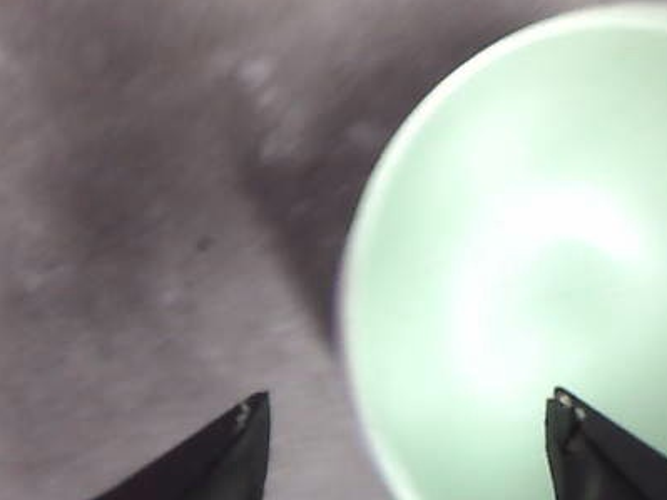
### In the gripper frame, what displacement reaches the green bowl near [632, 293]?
Right: 8.1 cm; down: 3.7 cm; forward: 14.3 cm

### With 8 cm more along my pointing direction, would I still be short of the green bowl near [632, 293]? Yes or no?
Yes

